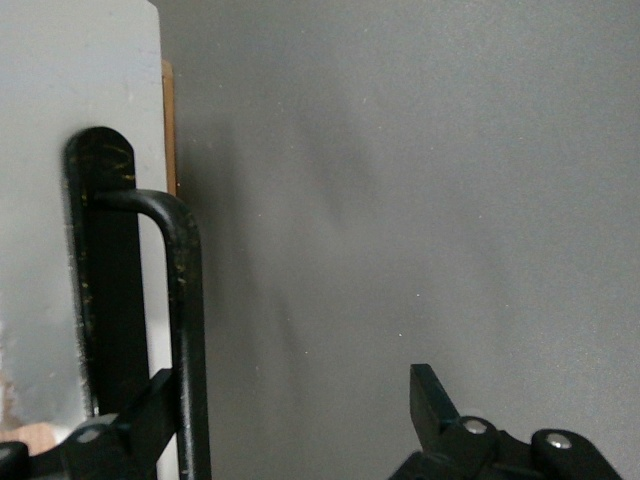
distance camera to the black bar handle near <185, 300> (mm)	129
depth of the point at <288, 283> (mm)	290
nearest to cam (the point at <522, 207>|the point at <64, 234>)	point at <64, 234>
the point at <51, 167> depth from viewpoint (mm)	133
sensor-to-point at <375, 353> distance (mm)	283
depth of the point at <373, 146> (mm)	260
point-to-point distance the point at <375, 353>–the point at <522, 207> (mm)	141
